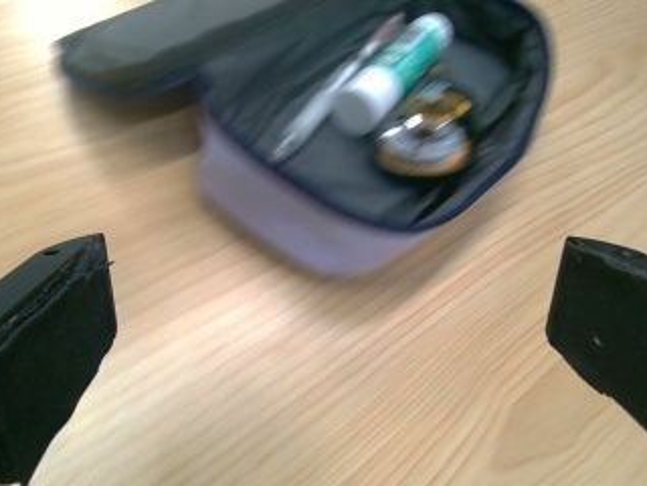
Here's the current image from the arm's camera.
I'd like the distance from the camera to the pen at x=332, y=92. 23.3 centimeters
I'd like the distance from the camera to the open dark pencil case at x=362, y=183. 20.6 centimeters
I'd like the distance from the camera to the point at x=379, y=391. 16.7 centimeters
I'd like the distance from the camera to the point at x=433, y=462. 15.7 centimeters
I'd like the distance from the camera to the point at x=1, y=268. 16.1 centimeters
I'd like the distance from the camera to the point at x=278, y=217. 17.3 centimeters
